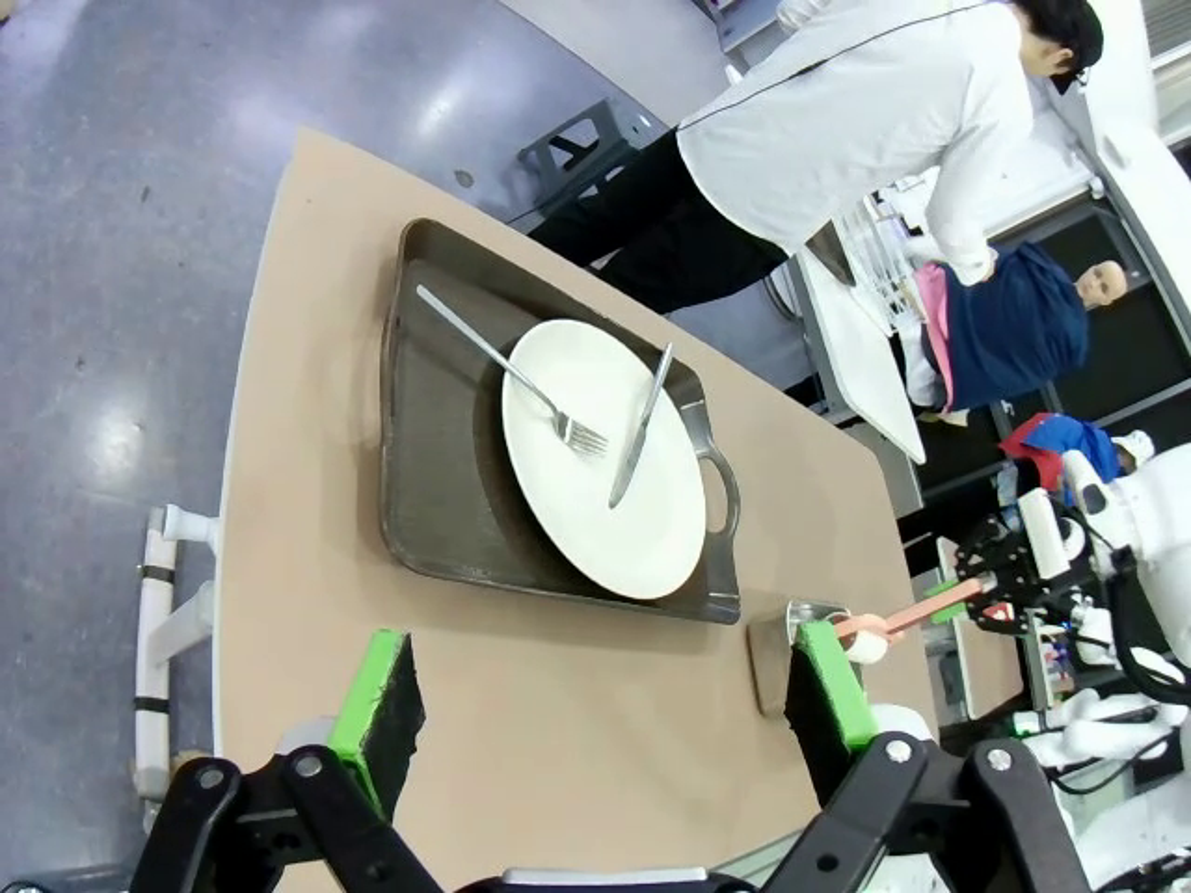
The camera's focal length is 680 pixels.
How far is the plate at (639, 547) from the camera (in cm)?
57.7
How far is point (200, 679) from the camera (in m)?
0.957
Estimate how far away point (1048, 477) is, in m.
2.436
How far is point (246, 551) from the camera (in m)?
0.337
